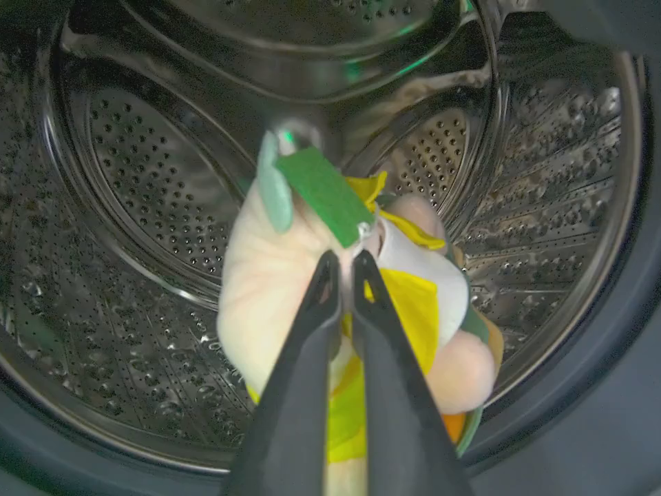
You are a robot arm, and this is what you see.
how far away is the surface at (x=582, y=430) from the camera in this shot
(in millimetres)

176 mm

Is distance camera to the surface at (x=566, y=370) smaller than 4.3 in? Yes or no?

No

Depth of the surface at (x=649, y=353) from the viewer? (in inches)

6.0 in

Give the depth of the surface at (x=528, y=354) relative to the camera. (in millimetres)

228 mm

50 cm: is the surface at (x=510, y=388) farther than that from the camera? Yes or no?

No

